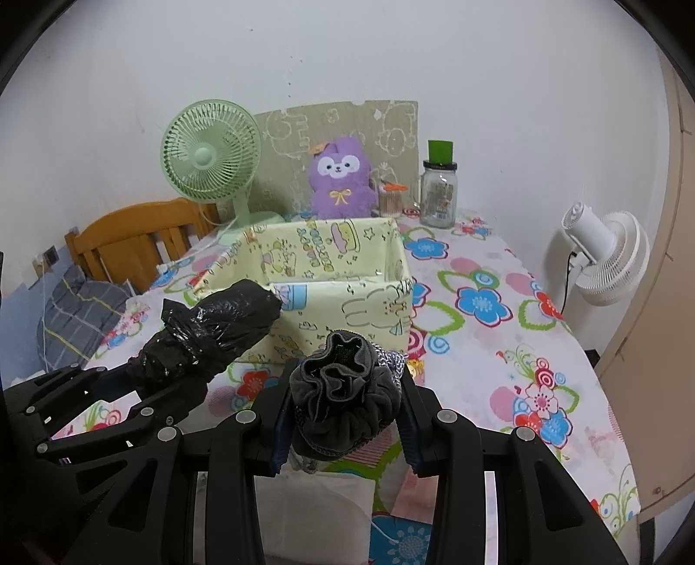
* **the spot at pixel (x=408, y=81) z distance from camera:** 45.9 cm
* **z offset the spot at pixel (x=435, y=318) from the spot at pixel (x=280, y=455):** 24.0 cm
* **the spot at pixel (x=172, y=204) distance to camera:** 64.0 cm
